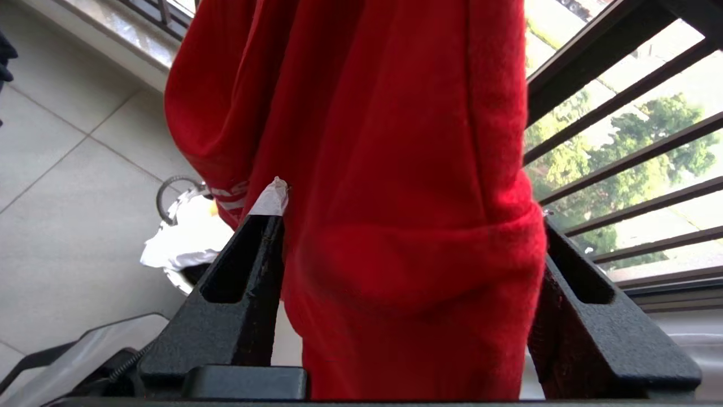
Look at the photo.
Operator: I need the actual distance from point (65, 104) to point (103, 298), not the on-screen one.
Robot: 68.8 cm
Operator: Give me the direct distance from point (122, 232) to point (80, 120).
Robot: 43.2 cm
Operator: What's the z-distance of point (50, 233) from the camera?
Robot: 109.0 cm
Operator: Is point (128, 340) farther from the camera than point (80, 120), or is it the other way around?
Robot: point (80, 120)
